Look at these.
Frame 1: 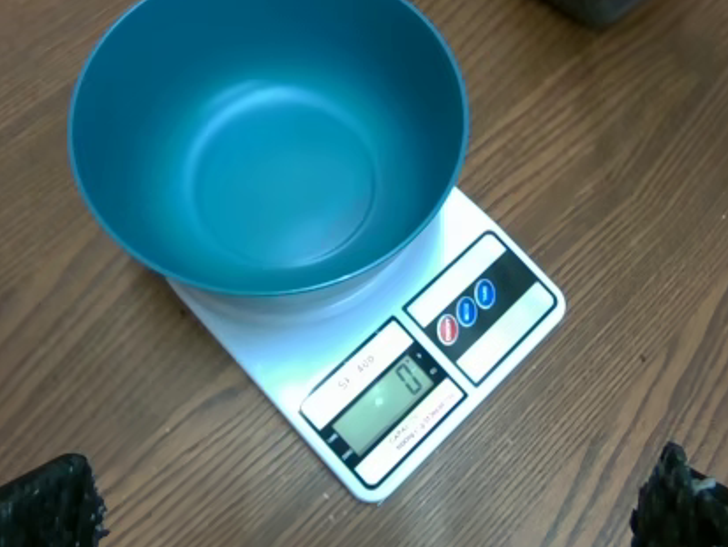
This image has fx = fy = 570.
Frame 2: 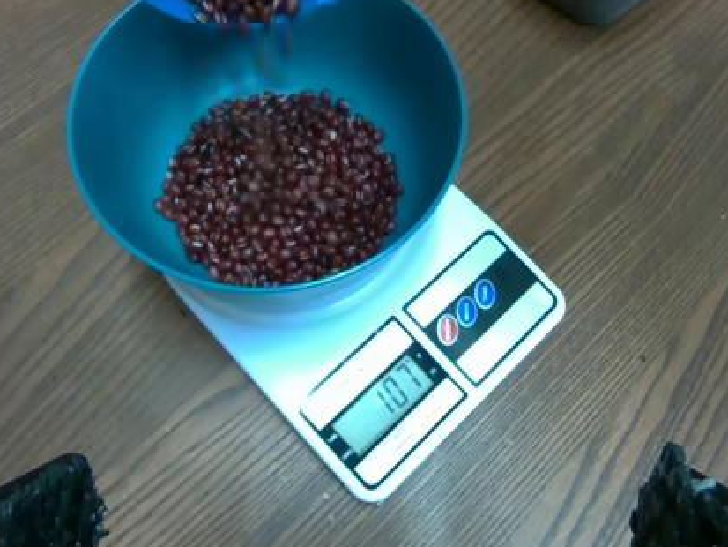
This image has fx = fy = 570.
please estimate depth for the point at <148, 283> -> 32.4 cm
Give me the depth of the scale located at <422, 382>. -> 29.0 cm
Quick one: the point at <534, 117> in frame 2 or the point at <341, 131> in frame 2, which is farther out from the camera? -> the point at <534, 117> in frame 2
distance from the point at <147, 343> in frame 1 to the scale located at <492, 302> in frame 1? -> 18.6 cm
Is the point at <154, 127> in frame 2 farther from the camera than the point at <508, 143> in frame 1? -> nope
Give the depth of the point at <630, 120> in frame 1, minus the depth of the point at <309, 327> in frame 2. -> 7.4 cm
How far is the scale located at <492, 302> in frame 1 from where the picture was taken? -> 30.2 cm
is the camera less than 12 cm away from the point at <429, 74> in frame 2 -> nope
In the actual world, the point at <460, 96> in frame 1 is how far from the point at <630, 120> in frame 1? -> 18.0 cm
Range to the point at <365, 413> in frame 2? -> 28.3 cm
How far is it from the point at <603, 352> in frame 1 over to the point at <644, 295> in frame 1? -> 4.4 cm
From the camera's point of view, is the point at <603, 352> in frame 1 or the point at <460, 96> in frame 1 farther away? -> the point at <603, 352> in frame 1
